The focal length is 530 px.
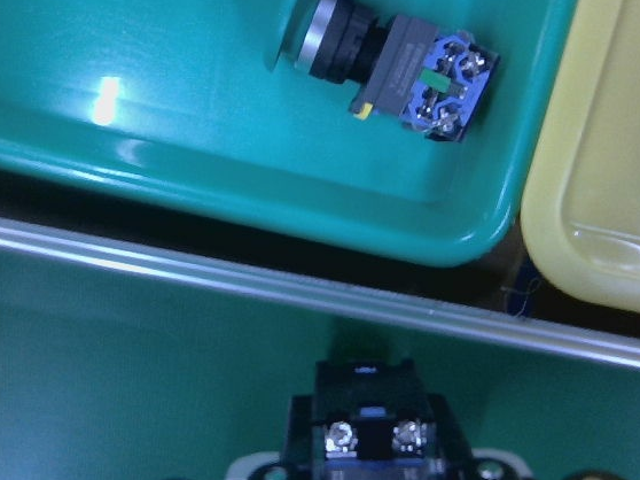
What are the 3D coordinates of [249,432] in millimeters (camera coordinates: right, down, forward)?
(-22, 60, 168)

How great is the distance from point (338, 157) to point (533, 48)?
0.083 m

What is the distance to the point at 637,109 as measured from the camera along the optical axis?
210mm

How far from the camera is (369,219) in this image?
205 millimetres

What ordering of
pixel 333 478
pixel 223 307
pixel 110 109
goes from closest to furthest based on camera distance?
pixel 333 478, pixel 223 307, pixel 110 109

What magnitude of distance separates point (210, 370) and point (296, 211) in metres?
0.067

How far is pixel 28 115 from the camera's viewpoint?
0.711 feet

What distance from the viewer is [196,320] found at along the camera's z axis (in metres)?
0.161

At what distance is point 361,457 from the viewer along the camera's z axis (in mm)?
119

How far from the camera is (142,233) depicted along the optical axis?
229 mm

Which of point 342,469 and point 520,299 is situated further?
point 520,299

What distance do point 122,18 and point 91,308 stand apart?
0.118 meters

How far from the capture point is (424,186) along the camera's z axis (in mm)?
221

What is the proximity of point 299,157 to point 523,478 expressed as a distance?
0.485ft

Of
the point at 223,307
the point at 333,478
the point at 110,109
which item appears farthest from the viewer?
the point at 110,109

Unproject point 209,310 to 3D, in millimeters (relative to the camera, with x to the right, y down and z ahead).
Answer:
(-33, 21, 160)

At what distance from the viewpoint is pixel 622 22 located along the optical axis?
203 millimetres

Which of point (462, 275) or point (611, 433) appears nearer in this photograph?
point (611, 433)

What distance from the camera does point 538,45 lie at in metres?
0.188

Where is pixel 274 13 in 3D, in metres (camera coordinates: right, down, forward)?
(-0.018, -0.088, 0.208)

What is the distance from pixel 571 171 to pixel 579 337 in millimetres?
59

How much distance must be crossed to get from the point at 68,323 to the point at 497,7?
19.0 cm

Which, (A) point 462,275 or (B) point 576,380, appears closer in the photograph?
(B) point 576,380
